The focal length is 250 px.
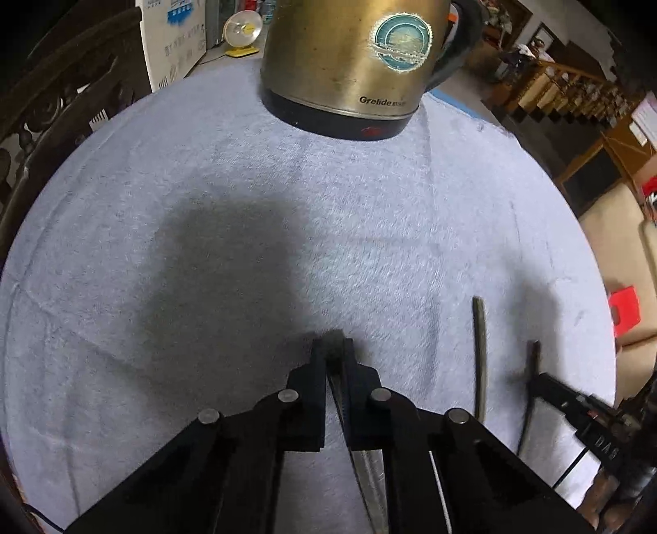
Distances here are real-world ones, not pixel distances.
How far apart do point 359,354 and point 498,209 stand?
20.6 centimetres

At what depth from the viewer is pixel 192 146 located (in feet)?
0.525

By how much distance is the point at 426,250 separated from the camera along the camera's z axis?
16.5 cm

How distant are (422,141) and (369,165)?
8.6 centimetres

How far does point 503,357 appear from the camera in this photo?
15.0 cm

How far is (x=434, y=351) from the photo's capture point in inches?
5.55

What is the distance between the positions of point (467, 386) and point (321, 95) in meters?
0.231

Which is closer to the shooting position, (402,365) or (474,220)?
(402,365)

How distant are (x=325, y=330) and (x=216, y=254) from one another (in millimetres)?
75

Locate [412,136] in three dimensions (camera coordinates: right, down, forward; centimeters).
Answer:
(8.6, -14.8, 21.4)

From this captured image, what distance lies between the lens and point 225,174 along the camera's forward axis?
0.510 feet

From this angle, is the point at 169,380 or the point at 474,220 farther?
the point at 474,220

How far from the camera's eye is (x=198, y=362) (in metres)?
0.114

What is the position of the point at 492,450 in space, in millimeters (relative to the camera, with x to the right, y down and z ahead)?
(46, 47, 48)

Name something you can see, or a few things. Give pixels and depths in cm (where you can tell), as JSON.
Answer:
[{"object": "outer chopstick", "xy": [533, 362], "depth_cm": 15.5}, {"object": "brass electric kettle", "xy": [349, 61]}, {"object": "grey-blue tablecloth", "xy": [205, 229], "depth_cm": 13.9}]

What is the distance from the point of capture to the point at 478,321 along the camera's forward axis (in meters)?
0.155

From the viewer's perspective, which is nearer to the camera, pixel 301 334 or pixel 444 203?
pixel 301 334

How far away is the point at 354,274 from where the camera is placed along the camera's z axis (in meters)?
0.148
